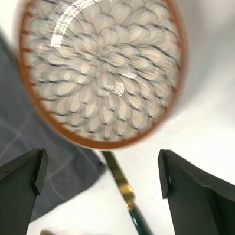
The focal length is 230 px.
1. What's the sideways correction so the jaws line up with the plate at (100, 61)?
left 0.3 in
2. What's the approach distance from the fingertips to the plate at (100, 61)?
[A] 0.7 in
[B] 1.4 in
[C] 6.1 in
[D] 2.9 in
C
